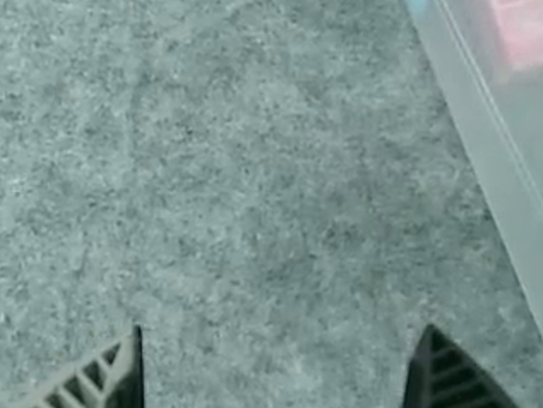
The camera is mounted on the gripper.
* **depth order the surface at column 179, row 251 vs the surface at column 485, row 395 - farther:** the surface at column 179, row 251
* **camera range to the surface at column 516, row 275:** 23.1 centimeters
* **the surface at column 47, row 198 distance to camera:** 22.5 centimeters
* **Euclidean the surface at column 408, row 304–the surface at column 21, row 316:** 11.3 centimeters
